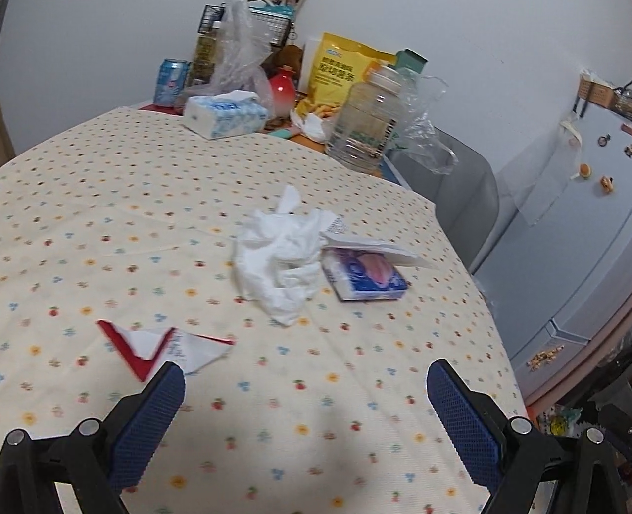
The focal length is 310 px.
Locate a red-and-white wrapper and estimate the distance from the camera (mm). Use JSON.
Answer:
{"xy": [156, 350], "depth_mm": 161}

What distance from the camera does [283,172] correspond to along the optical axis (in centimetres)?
45.9

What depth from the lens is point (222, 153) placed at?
44.1 centimetres

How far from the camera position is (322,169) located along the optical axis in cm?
53.8

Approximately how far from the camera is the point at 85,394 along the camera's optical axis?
4.79 inches

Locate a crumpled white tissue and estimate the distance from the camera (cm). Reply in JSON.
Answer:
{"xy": [285, 258], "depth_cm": 22.0}

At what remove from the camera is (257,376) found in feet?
0.597

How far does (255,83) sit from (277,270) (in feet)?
1.918

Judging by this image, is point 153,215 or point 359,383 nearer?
point 359,383

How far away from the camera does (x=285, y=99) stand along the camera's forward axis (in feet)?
2.272

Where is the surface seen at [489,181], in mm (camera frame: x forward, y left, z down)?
(986, -651, -292)

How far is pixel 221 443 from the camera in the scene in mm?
138

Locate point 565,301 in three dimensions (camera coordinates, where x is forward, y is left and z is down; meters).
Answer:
(0.834, -0.925, 0.143)

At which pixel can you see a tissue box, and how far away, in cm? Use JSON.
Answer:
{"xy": [225, 115], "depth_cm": 45.8}

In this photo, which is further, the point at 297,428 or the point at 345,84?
the point at 345,84

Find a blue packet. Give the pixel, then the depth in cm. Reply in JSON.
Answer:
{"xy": [366, 276], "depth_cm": 28.2}

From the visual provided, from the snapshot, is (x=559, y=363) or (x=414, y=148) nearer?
(x=414, y=148)

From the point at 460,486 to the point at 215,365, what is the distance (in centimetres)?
19.9

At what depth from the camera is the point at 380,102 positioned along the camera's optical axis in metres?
0.541

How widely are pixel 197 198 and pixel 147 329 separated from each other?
183 mm

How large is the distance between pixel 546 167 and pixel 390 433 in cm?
135.9
